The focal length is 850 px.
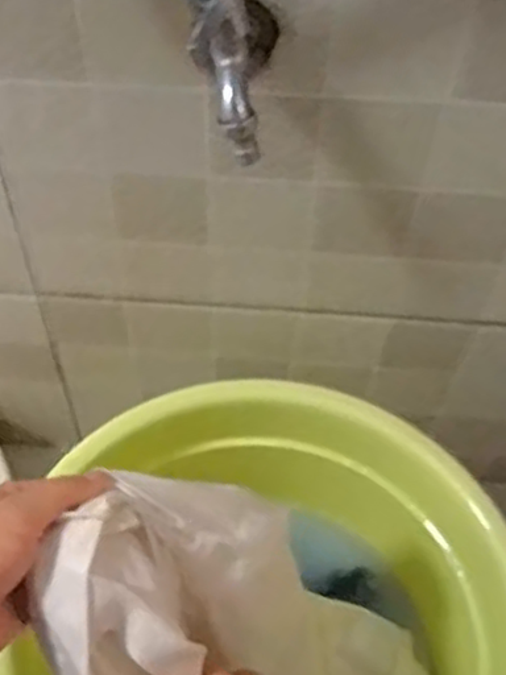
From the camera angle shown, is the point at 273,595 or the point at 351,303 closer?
the point at 273,595

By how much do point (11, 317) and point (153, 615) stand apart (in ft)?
1.407

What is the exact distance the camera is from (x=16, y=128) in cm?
58.3

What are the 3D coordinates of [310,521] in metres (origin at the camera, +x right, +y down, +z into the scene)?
(0.050, 0.161, 0.745)

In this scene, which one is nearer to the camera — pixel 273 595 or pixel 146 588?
pixel 146 588

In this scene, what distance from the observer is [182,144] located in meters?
0.590

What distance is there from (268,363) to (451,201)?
0.248m

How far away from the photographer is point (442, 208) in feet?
2.054

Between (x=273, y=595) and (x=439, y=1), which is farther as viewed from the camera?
(x=273, y=595)

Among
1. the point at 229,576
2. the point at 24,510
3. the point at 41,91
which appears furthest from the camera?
the point at 41,91

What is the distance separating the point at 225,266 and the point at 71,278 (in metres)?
0.136

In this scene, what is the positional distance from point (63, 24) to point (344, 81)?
0.173 meters

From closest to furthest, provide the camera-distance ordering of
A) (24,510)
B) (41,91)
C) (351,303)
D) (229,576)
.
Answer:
(24,510)
(229,576)
(41,91)
(351,303)

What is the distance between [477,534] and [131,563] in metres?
0.291

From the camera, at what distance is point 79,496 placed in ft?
1.351

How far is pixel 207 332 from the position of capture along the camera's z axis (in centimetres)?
75.7

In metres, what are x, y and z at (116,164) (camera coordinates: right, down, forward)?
(-0.097, -0.122, 0.608)

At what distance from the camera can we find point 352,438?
63.8 centimetres

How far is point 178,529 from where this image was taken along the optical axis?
1.450 ft

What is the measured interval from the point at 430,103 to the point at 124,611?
0.361 m

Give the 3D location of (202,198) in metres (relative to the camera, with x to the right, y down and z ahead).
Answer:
(-0.038, -0.101, 0.630)

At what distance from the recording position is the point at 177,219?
649mm

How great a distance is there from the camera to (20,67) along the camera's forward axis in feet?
1.768
